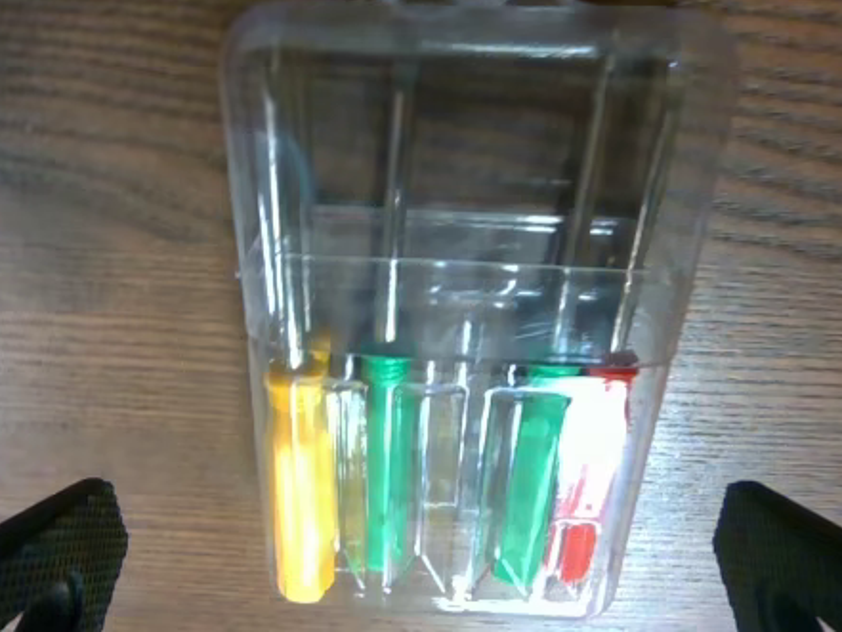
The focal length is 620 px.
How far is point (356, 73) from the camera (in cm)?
10.2
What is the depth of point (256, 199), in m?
0.112
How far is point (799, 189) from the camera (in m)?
0.109
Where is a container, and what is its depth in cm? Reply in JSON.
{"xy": [474, 136], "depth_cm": 10.6}
